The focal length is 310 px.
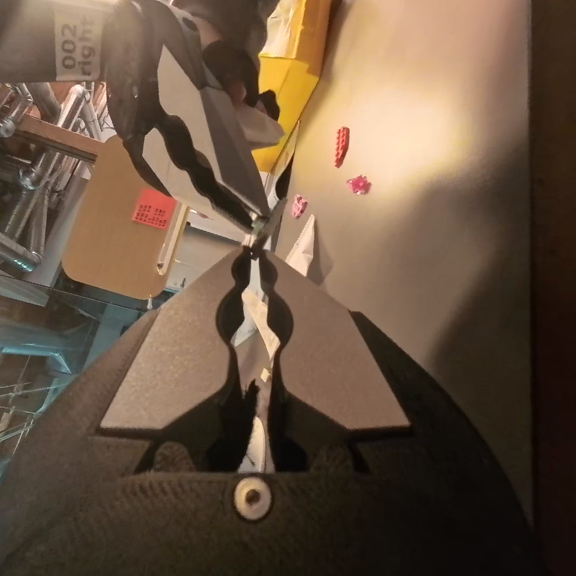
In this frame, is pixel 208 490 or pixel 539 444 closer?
pixel 208 490

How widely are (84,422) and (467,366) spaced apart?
0.112 m

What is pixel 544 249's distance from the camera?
0.102 metres

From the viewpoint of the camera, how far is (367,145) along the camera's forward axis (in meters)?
0.244

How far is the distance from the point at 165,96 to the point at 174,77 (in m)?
0.013

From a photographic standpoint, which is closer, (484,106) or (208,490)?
(208,490)

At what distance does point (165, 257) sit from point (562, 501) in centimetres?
63.3

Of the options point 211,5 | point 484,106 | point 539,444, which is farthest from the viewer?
point 211,5

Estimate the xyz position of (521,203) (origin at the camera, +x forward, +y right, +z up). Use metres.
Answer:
(0.111, 0.075, 0.028)

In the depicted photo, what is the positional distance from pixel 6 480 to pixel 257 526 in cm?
4.5

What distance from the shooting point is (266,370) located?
0.989 feet

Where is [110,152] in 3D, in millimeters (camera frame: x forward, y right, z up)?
(656, -396, 300)

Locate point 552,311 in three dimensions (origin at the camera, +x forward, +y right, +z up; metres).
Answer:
(0.095, 0.072, -0.006)

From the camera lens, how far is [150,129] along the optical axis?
0.614ft

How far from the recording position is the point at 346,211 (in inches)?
9.60

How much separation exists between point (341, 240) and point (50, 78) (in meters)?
0.210

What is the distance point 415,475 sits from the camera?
60 mm

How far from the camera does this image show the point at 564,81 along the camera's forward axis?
0.122 metres

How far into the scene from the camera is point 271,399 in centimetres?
27.1

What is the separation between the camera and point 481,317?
0.113m

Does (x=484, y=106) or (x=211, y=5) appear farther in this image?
(x=211, y=5)

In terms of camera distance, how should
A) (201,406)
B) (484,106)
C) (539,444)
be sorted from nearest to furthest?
(201,406) → (539,444) → (484,106)

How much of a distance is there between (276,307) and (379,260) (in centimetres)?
9.5
